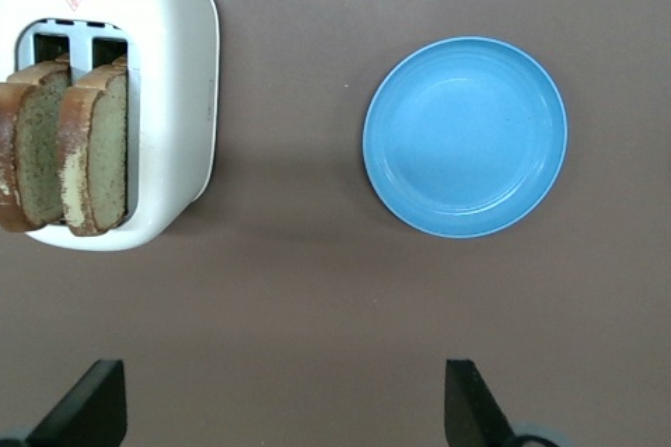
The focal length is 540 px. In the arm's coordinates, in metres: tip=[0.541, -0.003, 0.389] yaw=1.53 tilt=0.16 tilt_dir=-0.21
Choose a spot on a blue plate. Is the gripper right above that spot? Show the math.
Blue plate: pixel (464, 131)
Going straight down, the gripper lands at: (321, 131)
Offset right in the image ≈ 0.143 m
Offset up in the image ≈ 0.000 m
Image right, in the arm's axes = (cos(yaw), sin(yaw)) = (cos(1.53), sin(1.53)) = (0.041, 0.999)
Image up, in the arm's axes = (-sin(yaw), cos(yaw)) = (-0.999, 0.041)
Move = offset right × image right + offset up × image up = 0.143 × (0.041, 0.999) + 0.000 × (-0.999, 0.041) = (0.006, 0.143) m
New position = tip + move = (0.541, -0.003) + (0.006, 0.143) = (0.547, 0.140) m
Distance to move = √(0.006² + 0.143²) = 0.143 m
Lined up (within 0.02 m)? 0.143 ≥ 0.02, so no
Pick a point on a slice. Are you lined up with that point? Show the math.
Slice: pixel (18, 125)
Going straight down, the gripper lands at: (321, 131)
Offset right in the image ≈ -0.175 m
Offset up in the image ≈ 0.048 m
Image right, in the arm's axes = (cos(yaw), sin(yaw)) = (cos(1.53), sin(1.53)) = (0.041, 0.999)
Image up, in the arm's axes = (-sin(yaw), cos(yaw)) = (-0.999, 0.041)
Move = offset right × image right + offset up × image up = -0.175 × (0.041, 0.999) + 0.048 × (-0.999, 0.041) = (-0.055, -0.173) m
New position = tip + move = (0.541, -0.003) + (-0.055, -0.173) = (0.486, -0.176) m
Distance to move = √((-0.055)² + (-0.173)²) = 0.182 m
Lined up (within 0.02 m)? 0.182 ≥ 0.02, so no
